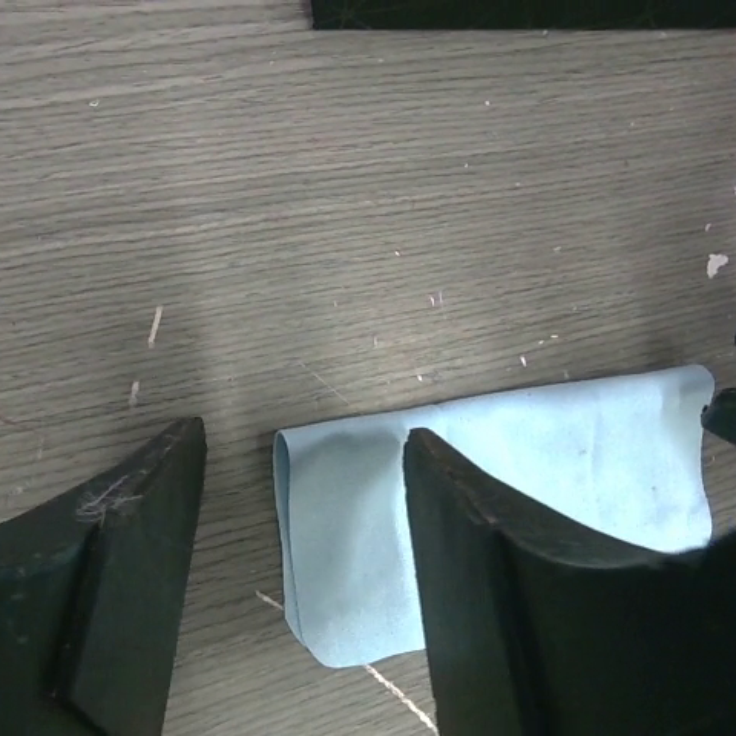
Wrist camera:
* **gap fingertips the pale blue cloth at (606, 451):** 10cm
